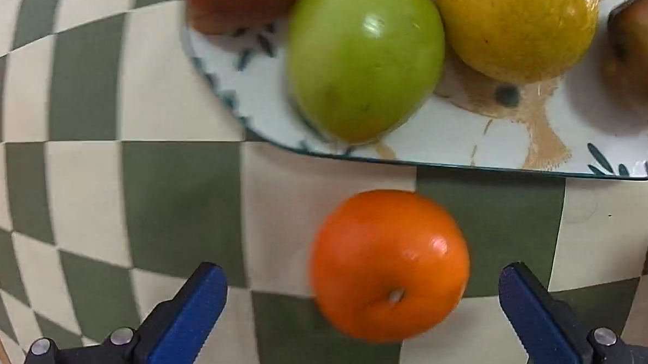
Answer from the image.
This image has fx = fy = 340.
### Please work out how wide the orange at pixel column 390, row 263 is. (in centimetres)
5.7

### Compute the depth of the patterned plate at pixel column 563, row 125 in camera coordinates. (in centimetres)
13.3

